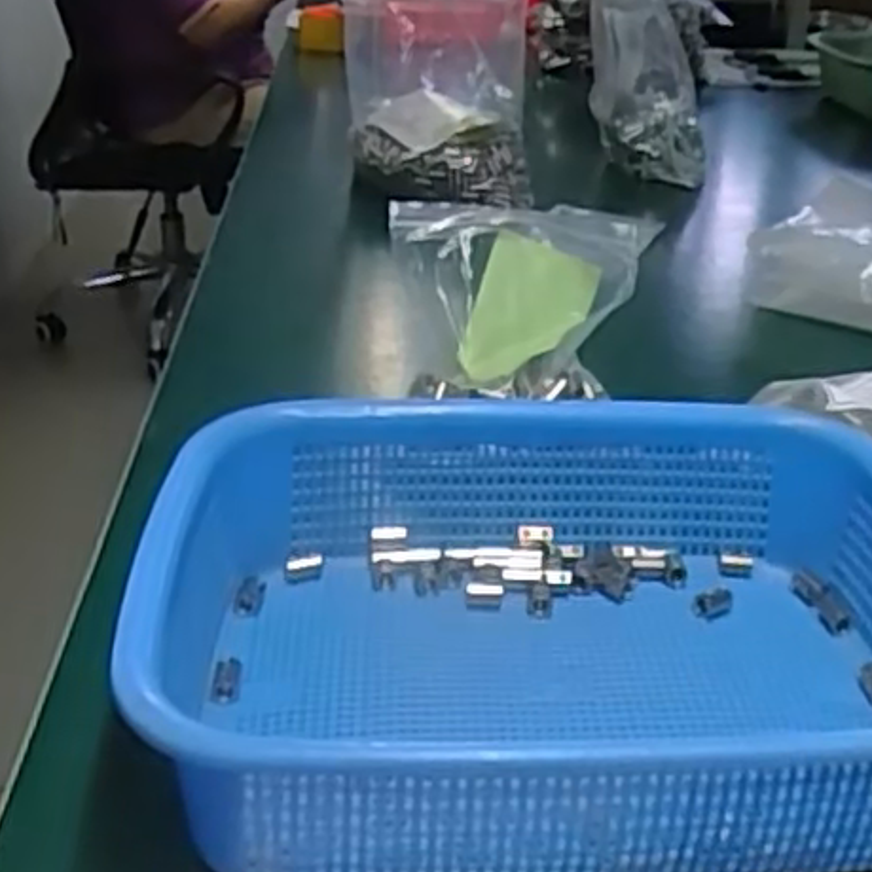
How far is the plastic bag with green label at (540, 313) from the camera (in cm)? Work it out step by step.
Edges: (389, 229), (660, 229)
Real span ~ 15.0 cm
Apparent span = 660 - 389 = 271 px
Focal length ~ 1160 px
Distance = focal length * real span / apparent span = 1160 * 15.0 / 271 = 64.2 cm
